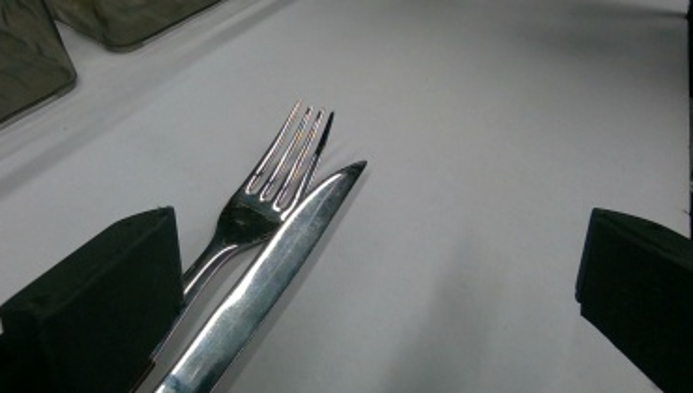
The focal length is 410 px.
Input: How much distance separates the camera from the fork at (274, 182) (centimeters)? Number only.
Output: 16.1
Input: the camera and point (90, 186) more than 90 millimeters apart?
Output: yes
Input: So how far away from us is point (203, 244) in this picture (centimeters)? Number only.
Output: 14.0
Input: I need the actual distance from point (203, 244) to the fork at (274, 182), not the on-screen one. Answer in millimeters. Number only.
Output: 37
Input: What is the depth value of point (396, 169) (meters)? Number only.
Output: 0.174
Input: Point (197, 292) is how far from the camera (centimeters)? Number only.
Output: 12.6
